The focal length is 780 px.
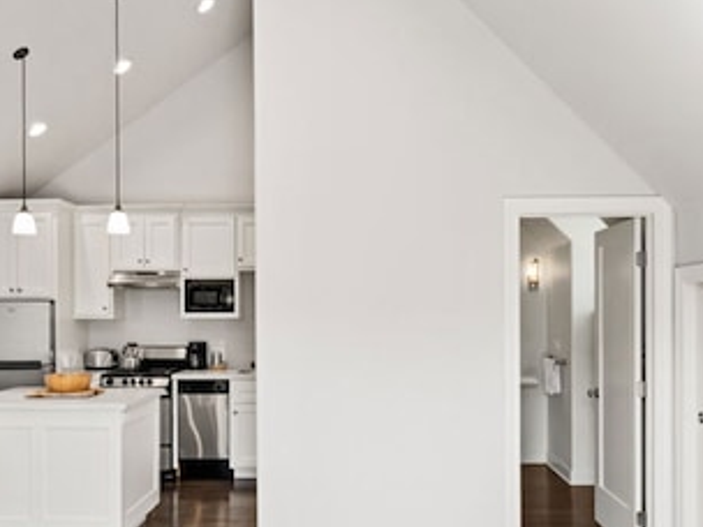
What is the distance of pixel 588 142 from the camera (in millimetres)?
4359

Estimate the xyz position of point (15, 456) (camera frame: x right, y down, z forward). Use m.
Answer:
(-2.00, 1.15, 4.55)

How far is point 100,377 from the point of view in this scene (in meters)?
6.80

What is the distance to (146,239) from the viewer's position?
276 inches

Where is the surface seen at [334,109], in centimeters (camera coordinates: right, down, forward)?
(-9, -82, 434)

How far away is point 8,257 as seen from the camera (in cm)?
649

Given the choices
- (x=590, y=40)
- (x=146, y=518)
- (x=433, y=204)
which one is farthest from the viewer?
(x=146, y=518)

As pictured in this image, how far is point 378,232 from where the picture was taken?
4.29 m

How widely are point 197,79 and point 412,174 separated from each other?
3.69m

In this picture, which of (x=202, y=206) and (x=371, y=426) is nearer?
(x=371, y=426)

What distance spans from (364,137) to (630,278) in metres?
1.73

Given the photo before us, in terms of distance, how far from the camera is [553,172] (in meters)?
4.35

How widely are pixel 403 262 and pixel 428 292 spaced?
215 mm

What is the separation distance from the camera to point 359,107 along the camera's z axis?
434 centimetres

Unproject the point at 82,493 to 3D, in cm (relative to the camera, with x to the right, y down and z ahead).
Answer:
(-159, 136, 451)

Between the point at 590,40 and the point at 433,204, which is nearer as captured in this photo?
the point at 590,40

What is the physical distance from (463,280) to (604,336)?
1284mm

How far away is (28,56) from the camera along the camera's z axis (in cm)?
520

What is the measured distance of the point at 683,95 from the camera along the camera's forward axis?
3.40 m

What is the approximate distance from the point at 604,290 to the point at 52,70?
4.00 meters

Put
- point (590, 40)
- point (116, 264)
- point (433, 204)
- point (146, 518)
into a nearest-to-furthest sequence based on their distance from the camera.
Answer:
point (590, 40) → point (433, 204) → point (146, 518) → point (116, 264)

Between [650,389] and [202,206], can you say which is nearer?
[650,389]

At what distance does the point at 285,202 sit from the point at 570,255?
3168mm
